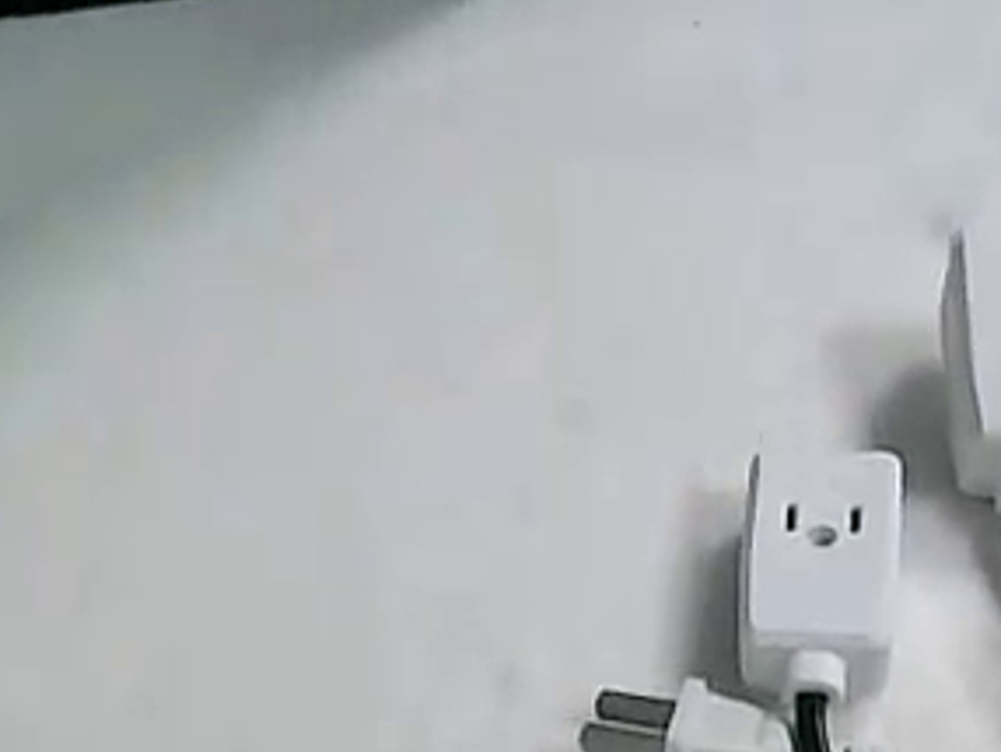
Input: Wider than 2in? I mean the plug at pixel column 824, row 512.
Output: Nope.
